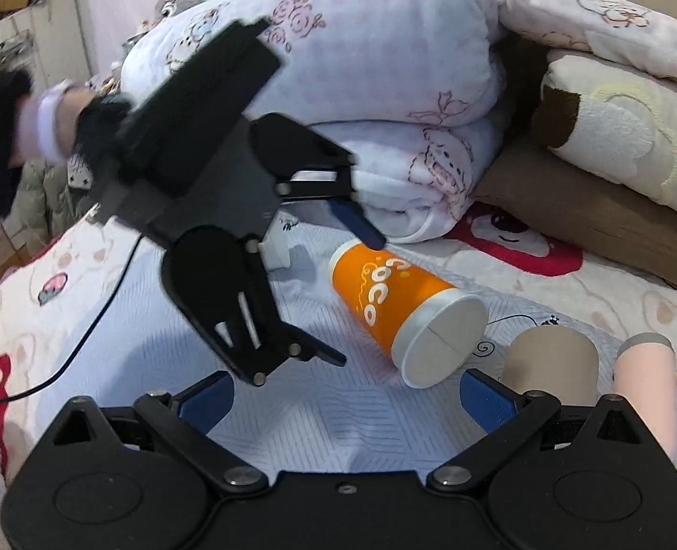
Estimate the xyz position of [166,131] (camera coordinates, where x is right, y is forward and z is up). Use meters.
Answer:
(-0.052, 0.091, 0.044)

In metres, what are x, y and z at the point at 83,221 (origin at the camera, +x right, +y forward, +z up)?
(-0.528, 0.590, 0.119)

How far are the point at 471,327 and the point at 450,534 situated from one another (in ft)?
0.733

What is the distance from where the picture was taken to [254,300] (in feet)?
0.576

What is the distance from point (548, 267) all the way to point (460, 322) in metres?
0.226

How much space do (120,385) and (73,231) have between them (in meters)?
0.480

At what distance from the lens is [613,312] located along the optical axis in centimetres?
31.6

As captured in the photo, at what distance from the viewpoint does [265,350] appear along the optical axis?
0.178 meters

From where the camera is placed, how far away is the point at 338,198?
0.221 m

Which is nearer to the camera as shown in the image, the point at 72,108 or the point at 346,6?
the point at 72,108

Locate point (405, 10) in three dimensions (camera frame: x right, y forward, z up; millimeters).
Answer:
(61, 259, 250)

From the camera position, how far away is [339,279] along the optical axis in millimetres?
312

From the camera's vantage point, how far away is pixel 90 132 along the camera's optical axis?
146 millimetres

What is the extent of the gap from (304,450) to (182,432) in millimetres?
194

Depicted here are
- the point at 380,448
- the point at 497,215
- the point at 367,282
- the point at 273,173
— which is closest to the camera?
the point at 273,173

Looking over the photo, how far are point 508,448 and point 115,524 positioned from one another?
2.93 inches

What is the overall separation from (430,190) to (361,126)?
0.110 metres

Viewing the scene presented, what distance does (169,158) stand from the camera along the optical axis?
0.094m

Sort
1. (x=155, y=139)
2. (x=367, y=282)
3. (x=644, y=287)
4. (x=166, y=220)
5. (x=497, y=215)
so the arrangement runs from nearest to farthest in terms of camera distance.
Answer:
1. (x=155, y=139)
2. (x=166, y=220)
3. (x=367, y=282)
4. (x=644, y=287)
5. (x=497, y=215)

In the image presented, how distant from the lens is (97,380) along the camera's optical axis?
11.62 inches

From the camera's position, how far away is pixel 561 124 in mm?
313

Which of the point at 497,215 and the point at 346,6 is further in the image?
the point at 497,215

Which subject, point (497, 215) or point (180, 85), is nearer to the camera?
point (180, 85)
